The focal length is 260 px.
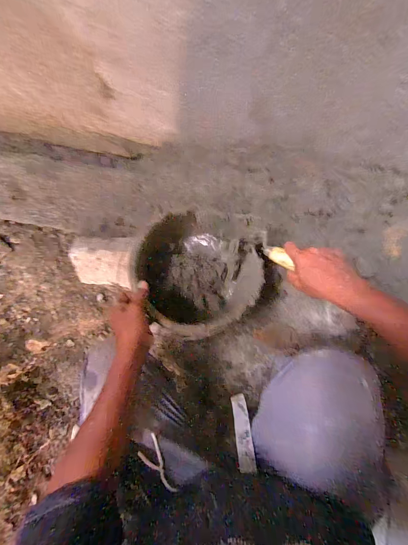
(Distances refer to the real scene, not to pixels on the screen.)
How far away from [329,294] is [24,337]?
2.887ft

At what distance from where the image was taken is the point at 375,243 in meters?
0.66

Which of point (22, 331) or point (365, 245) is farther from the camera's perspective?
point (22, 331)

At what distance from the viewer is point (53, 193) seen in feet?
2.45

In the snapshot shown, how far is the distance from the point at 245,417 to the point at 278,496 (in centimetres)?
10.3

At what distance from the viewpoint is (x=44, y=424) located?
0.76 meters

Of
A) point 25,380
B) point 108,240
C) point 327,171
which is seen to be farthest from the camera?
point 25,380

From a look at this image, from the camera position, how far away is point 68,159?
0.77 meters

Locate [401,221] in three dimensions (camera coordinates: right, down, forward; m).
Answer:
(0.488, -0.127, 0.641)

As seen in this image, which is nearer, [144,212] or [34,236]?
[144,212]

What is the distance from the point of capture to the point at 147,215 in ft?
2.40

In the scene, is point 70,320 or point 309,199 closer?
point 309,199

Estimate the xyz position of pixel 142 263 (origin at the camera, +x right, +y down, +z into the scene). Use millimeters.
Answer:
(-124, -17, 521)

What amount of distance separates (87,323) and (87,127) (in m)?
0.57

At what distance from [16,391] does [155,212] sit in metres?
0.68

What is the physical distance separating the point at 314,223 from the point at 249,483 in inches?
21.86

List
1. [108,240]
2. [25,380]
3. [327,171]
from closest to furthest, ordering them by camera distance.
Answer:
[327,171] < [108,240] < [25,380]

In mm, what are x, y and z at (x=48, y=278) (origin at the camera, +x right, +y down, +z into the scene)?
(-486, 18, 811)

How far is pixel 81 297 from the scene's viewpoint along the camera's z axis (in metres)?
0.81

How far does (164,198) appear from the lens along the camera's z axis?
726mm

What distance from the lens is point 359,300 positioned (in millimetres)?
384

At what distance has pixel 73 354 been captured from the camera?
811 mm

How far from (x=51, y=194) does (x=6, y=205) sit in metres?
0.14
